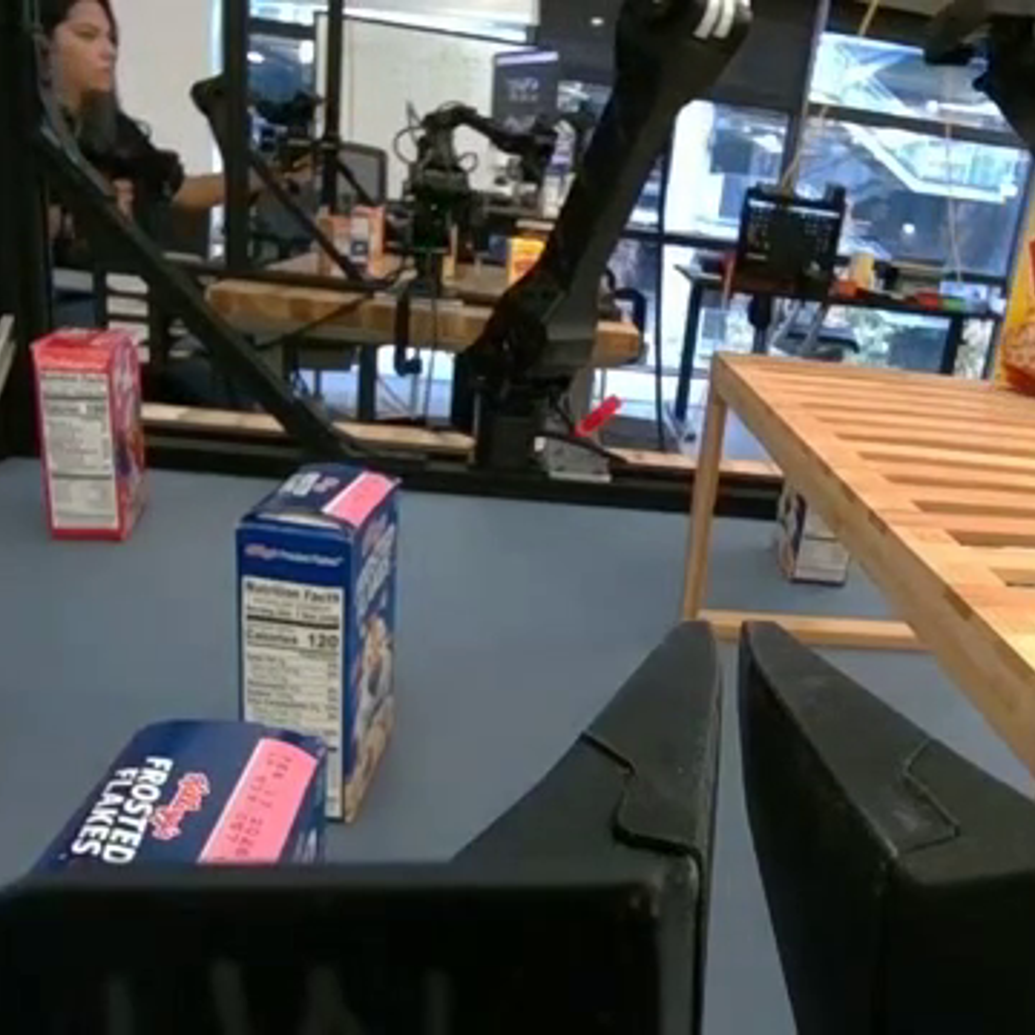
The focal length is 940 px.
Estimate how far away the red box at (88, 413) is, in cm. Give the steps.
Physical span ~ 12.4 cm
Edge pixels: (84, 330), (94, 534)
Span in the image = sqrt((94 - 84)**2 + (534 - 330)**2) = 204 px
Depth = focal length * physical span / span in the image = 940 * 12.4 / 204 = 57.1 cm
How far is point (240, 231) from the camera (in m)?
1.729
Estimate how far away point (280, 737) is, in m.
0.205
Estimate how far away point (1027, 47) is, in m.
0.447
